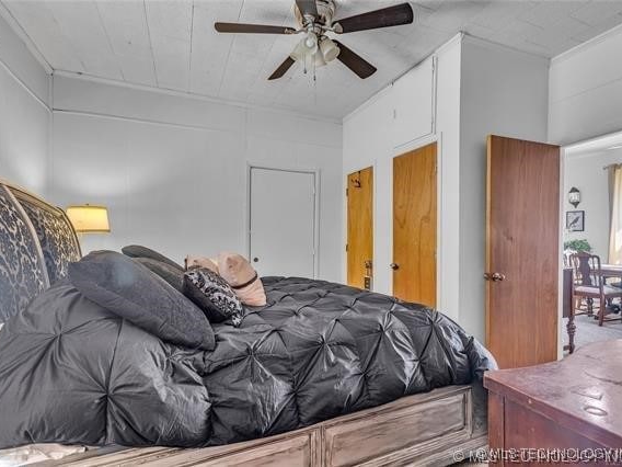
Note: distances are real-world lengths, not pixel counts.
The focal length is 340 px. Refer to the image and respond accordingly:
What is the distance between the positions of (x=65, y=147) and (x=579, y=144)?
15.0 ft

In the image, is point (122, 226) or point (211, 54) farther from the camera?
point (122, 226)

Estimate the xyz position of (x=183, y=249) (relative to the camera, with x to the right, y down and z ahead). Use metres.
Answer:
(-1.37, 0.17, 3.76)

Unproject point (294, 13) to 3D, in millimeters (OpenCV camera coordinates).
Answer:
(-112, -1490, 2341)

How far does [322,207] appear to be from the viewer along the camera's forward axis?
4.42m

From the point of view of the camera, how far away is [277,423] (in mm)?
1229

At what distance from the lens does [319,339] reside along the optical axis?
4.57 feet

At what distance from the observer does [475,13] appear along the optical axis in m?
2.37

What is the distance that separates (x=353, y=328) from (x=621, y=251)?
20.2 ft

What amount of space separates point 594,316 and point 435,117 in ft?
14.1

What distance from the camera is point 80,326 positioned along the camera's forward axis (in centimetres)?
109

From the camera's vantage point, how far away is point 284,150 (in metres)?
4.21

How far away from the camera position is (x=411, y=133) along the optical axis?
3222 millimetres

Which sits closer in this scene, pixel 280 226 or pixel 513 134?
pixel 513 134

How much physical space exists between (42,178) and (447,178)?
3536 mm

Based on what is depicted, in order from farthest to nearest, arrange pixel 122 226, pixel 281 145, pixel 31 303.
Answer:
pixel 281 145 > pixel 122 226 > pixel 31 303

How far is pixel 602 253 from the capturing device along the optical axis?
565 centimetres

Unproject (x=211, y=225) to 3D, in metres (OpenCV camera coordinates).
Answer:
(-1.09, -0.09, 3.86)

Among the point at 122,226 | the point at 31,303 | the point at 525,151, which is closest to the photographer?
the point at 31,303

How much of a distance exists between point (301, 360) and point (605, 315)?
5.48 metres

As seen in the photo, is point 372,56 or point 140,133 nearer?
point 372,56

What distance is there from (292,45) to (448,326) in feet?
8.03

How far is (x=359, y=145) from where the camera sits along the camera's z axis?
4.16m
